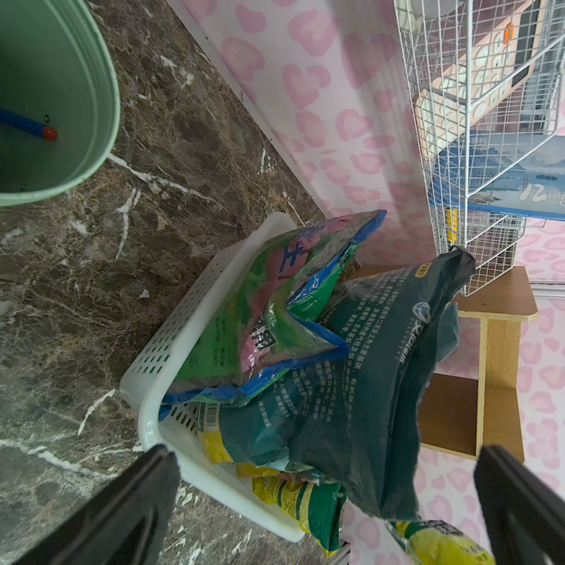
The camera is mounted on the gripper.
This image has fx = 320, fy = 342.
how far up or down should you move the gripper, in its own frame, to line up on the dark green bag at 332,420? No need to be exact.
Down: 4 in
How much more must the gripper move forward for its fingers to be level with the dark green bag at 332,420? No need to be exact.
About 4 in
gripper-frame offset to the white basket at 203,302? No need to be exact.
Left: 4 in, then down: 2 in, then forward: 7 in
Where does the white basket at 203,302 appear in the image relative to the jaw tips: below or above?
Above
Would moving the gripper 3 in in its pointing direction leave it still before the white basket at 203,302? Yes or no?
Yes
